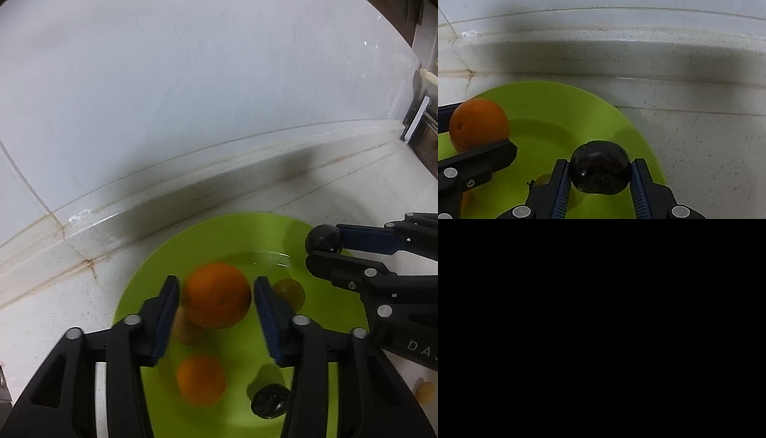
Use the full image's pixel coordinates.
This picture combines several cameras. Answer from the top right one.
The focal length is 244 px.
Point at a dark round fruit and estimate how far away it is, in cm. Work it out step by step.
Pixel: (600, 167)
Endpoints: (569, 167), (630, 167)
Span in pixels = 630 − 569 = 61 px
True span ≈ 3.0 cm
Depth = focal length × true span ÷ span in pixels = 244 × 3.0 ÷ 61 = 12.0 cm
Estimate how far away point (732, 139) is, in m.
0.164
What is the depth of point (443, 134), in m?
0.184
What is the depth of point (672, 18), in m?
0.163
